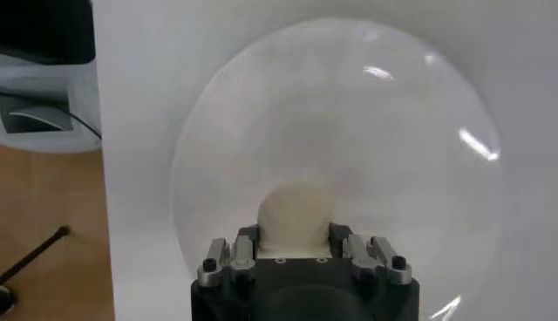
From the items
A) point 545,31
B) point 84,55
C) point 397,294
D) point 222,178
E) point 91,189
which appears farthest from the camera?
point 91,189

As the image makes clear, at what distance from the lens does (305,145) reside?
277 mm

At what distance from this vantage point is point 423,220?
0.948 ft

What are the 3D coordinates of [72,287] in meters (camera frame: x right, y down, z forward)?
(-0.708, 0.412, 0.965)

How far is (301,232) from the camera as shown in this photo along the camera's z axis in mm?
218

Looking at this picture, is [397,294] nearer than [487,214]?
Yes

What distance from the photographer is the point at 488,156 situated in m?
0.28

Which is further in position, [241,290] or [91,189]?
[91,189]

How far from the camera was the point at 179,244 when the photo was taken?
9.90 inches

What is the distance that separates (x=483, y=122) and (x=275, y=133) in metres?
0.20

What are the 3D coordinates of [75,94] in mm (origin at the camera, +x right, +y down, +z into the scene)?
(-533, -184, 736)

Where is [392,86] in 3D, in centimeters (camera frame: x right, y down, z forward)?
(10.7, -7.6, 27.6)

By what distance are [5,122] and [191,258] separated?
2.622 feet

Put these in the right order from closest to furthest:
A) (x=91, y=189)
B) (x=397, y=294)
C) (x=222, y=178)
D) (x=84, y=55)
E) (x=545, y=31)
(x=397, y=294)
(x=222, y=178)
(x=545, y=31)
(x=84, y=55)
(x=91, y=189)

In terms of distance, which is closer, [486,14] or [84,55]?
[486,14]

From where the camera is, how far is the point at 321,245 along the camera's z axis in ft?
0.71

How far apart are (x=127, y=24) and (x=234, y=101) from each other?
127mm

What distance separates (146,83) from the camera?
10.59 inches

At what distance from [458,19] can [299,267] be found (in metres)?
0.30

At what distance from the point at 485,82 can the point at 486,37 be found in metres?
0.05

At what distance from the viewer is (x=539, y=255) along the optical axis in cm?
30.6

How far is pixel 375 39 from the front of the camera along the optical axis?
0.26 m

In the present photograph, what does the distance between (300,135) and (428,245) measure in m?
0.17
